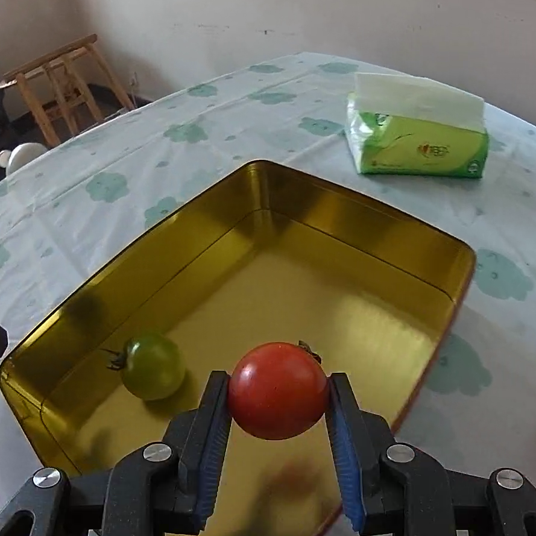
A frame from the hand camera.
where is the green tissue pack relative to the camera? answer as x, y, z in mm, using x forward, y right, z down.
(298, 118, -147)
